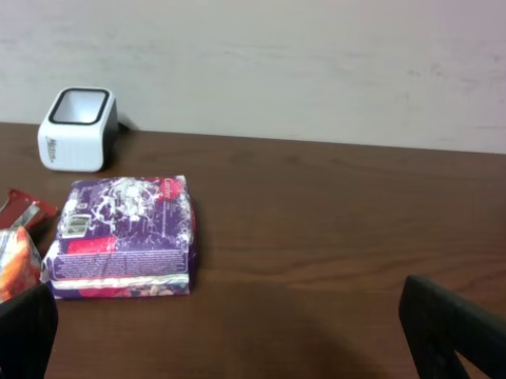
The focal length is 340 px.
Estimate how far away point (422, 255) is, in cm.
36.1
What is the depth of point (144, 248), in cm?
27.3
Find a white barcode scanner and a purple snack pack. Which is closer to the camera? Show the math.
White barcode scanner: pixel (78, 127), depth ≈ 45.4 cm
Purple snack pack: pixel (120, 256), depth ≈ 27.0 cm
Depths: 27.0 < 45.4
Closer: purple snack pack
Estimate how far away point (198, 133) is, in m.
0.61
